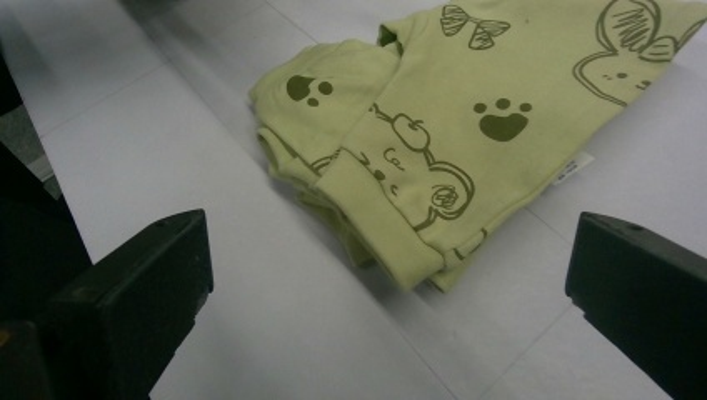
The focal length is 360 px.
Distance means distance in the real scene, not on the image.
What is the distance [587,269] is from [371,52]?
0.172 meters

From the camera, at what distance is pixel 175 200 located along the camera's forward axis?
0.716 ft

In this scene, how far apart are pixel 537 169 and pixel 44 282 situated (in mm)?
283

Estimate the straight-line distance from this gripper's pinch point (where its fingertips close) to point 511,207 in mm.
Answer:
77

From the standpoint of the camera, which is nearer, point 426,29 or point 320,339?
point 320,339

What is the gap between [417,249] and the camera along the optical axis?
153 millimetres

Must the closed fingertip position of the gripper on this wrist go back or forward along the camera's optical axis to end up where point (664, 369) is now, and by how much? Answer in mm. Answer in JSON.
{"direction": "back", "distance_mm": 44}

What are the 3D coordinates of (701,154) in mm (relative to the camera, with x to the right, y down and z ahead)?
(185, -24, 192)

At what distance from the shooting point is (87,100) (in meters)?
0.269

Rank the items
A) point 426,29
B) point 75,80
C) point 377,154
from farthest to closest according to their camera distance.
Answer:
point 75,80 → point 426,29 → point 377,154

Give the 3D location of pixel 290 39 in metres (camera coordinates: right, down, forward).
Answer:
(-0.047, -0.121, 0.274)

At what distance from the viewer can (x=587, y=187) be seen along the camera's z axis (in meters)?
0.191

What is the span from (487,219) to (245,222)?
0.129 metres

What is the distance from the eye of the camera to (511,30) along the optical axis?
0.718ft

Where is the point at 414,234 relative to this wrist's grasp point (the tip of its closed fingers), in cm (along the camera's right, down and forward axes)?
(1.8, 0.9, 4.6)

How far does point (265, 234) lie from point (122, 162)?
0.118 m

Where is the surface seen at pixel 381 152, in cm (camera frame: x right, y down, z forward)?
(1.3, -2.2, 17.1)

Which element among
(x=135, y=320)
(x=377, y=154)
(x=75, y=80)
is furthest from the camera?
(x=75, y=80)

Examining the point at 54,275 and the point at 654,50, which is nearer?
the point at 654,50

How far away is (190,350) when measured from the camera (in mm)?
176

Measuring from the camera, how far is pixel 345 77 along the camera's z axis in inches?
7.92

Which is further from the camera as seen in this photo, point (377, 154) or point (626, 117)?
point (626, 117)

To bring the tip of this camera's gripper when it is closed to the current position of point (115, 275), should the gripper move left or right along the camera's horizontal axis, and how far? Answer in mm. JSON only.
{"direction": "left", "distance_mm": 50}

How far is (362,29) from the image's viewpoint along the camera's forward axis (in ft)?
0.885

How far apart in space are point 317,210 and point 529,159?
0.362 ft

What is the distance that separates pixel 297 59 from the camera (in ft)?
0.732

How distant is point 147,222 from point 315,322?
0.392 feet
